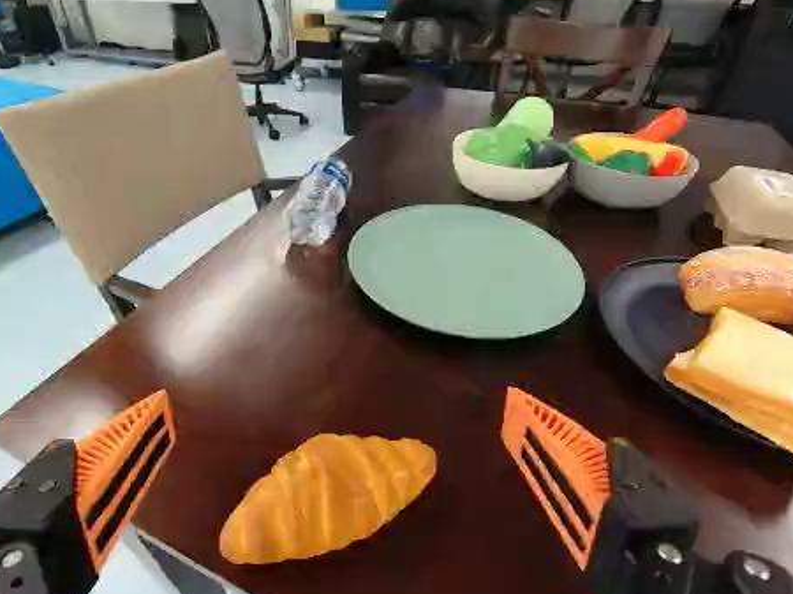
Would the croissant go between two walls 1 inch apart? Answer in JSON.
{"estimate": false}
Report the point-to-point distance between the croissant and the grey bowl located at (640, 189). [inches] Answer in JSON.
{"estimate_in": 22.4}
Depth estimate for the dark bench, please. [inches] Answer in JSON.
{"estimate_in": 16.7}
